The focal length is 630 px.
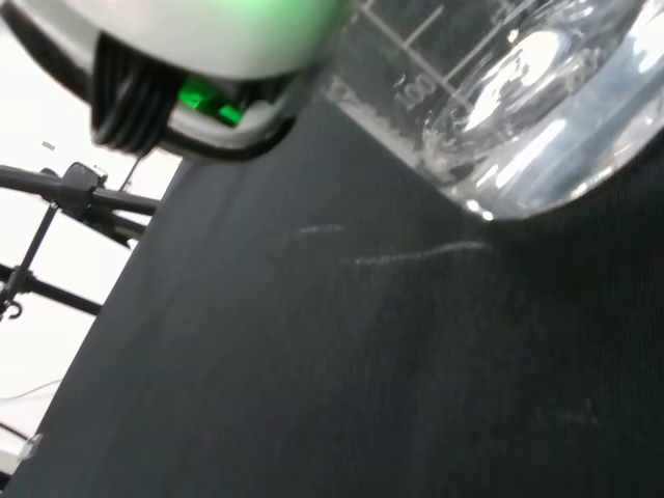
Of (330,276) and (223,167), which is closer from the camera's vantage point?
(330,276)

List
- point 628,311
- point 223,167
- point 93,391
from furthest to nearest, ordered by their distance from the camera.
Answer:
point 223,167, point 93,391, point 628,311

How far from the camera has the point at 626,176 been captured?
0.118 m

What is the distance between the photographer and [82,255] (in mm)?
2254

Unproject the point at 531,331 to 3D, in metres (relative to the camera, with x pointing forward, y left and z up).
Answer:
(0.118, -0.036, -0.015)

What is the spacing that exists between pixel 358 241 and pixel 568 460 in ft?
0.369

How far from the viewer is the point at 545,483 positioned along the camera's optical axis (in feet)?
0.323

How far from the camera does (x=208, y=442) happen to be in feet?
0.707

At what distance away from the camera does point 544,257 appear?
125mm

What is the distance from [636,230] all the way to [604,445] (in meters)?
0.038

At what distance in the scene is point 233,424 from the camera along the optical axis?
0.674 feet

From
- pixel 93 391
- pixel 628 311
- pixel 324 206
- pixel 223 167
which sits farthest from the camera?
pixel 223 167

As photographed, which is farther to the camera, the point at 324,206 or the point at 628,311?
the point at 324,206

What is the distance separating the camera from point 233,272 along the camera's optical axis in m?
0.298

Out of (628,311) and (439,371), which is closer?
(628,311)

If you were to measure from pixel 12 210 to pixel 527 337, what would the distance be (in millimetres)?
2466

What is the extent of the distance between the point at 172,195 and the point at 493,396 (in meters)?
0.518

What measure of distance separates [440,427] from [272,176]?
0.226 m

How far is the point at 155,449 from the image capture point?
257 mm

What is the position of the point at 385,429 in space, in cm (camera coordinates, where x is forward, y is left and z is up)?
(13.9, -1.1, -3.9)

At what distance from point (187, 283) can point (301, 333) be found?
0.587 ft

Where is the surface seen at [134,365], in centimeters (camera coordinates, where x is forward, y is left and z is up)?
(36.3, 11.4, -6.6)

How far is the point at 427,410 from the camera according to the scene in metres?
0.130
